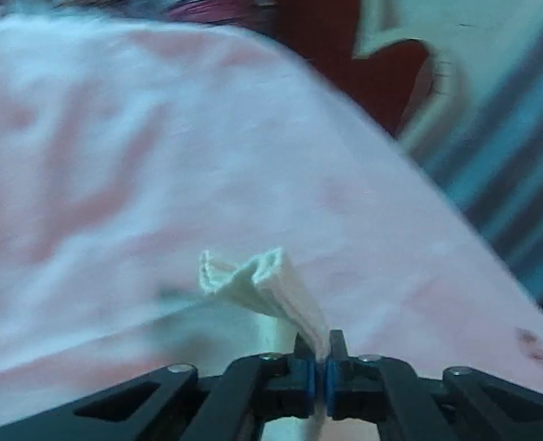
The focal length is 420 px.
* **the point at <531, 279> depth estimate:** 1349mm.
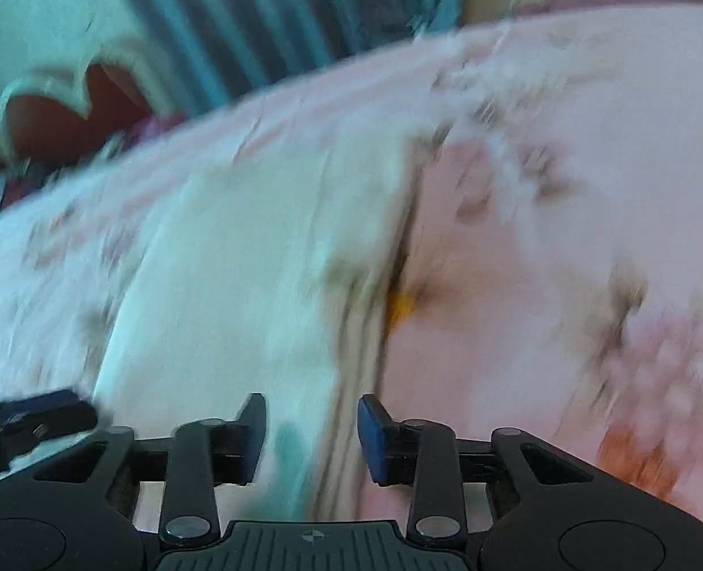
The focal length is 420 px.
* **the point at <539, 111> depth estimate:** 308mm.
